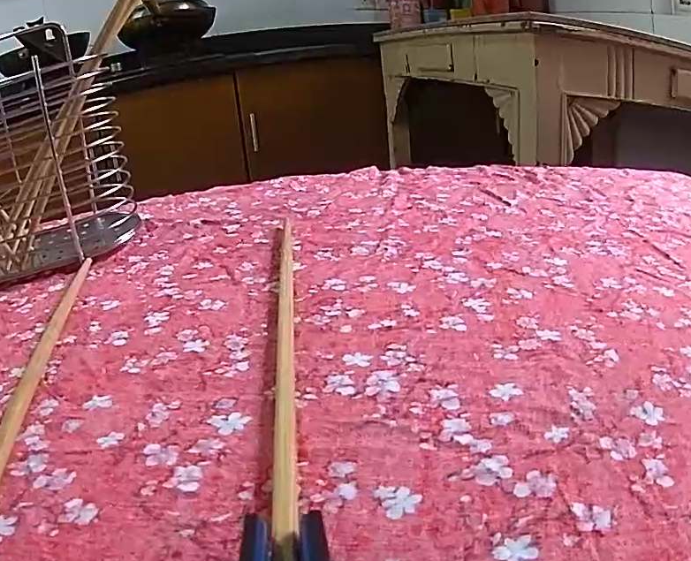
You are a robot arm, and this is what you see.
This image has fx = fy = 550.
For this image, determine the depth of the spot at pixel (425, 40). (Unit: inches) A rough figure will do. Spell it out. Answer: forty-three inches
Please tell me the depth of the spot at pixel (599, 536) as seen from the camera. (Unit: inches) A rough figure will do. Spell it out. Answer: five inches
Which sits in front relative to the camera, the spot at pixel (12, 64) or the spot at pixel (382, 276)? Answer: the spot at pixel (382, 276)
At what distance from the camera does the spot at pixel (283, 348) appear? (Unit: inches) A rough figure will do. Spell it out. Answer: eight inches
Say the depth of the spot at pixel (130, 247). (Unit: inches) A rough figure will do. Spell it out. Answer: thirteen inches
